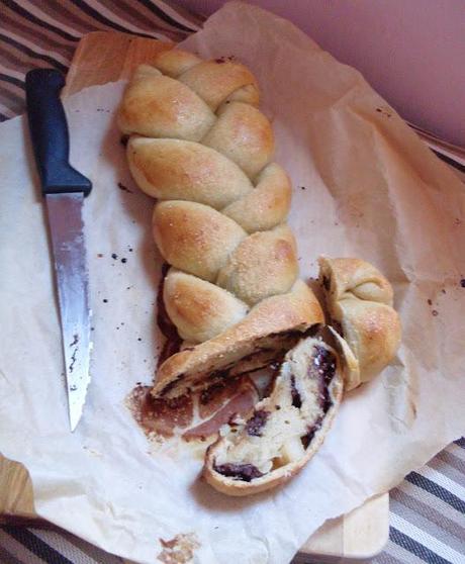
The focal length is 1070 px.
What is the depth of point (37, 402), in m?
0.720
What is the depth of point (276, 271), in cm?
74.9
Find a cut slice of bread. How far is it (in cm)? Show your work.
Location: (280, 424)
Endpoints: (223, 492), (337, 353)
Span in the image = sqrt((337 - 223)**2 + (492 - 353)**2) = 180 px
True span ~ 12.0 cm
Distance from the camera = focal length * true span / span in the image = 1070 * 12.0 / 180 = 71.3 cm
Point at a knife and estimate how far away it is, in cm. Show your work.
Location: (62, 226)
Endpoints: (43, 69), (77, 424)
Span in the image = sqrt((77 - 43)**2 + (424 - 69)**2) = 357 px
True span ~ 26.7 cm
Distance from the camera = focal length * true span / span in the image = 1070 * 26.7 / 357 = 80.0 cm
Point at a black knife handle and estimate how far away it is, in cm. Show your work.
Location: (52, 133)
Endpoints: (37, 69), (64, 192)
Span in the image = sqrt((64 - 37)**2 + (192 - 69)**2) = 126 px
True span ~ 9.7 cm
Distance from the camera = focal length * true span / span in the image = 1070 * 9.7 / 126 = 82.4 cm
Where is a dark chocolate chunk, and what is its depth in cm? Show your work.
Location: (239, 471)
Endpoints: (213, 467), (262, 474)
Span in the image = sqrt((262 - 213)**2 + (474 - 467)**2) = 49 px
True span ~ 3.2 cm
Distance from the camera = focal length * true span / span in the image = 1070 * 3.2 / 49 = 69.9 cm
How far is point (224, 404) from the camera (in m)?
0.745
